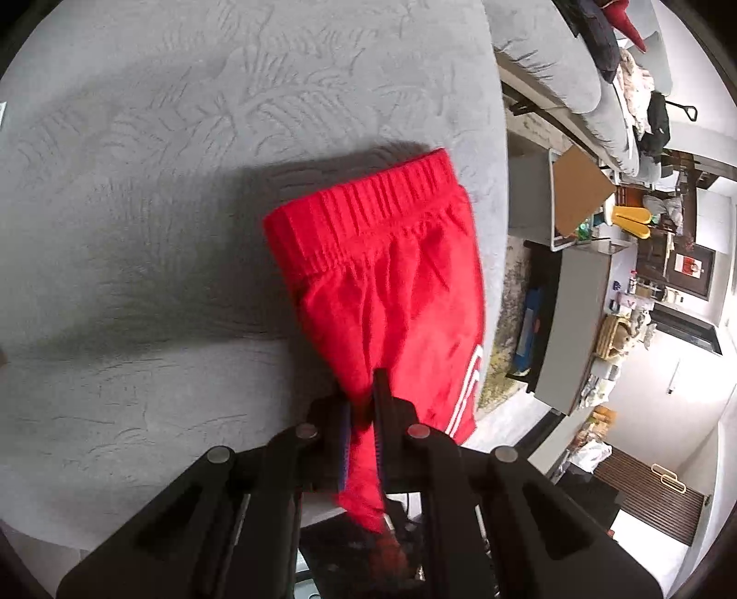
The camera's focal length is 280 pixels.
Which of the spot at pixel (534, 404) and the red pants at (386, 276) is at the front, depth-wise?
A. the red pants at (386, 276) B. the spot at pixel (534, 404)
A
Which of the cardboard box at (578, 193) and the grey cushion at (162, 184) is at the front, depth-wise?
A. the grey cushion B. the cardboard box
A
Which of the spot at pixel (525, 160) and the spot at pixel (544, 339) is at the front, depth-wise?
A. the spot at pixel (544, 339) B. the spot at pixel (525, 160)
B
Which of the spot at pixel (293, 110) and the spot at pixel (425, 123) is at the front, depth-wise?
A. the spot at pixel (293, 110) B. the spot at pixel (425, 123)
A
Which of the spot at pixel (563, 410) and the spot at pixel (159, 254) is at the front, depth-wise?
A. the spot at pixel (563, 410) B. the spot at pixel (159, 254)
B
